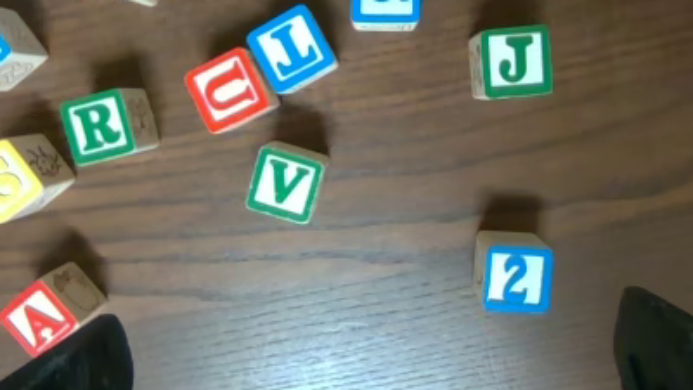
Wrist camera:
(1) Want the yellow block at pixel (0,181) closer to the image centre? Push it from which side, right or left?
Solution: Left
(2) Looking from the camera, on which side of the blue block at pixel (288,45) would you fail to find the yellow block at pixel (0,181), right or left?
Solution: Right
(3) In a NumPy image array indexed as img[row, col] with row 0 at the top, is the row index of the yellow block at pixel (0,181) smaller than that of the blue block at pixel (288,45)?
Solution: No
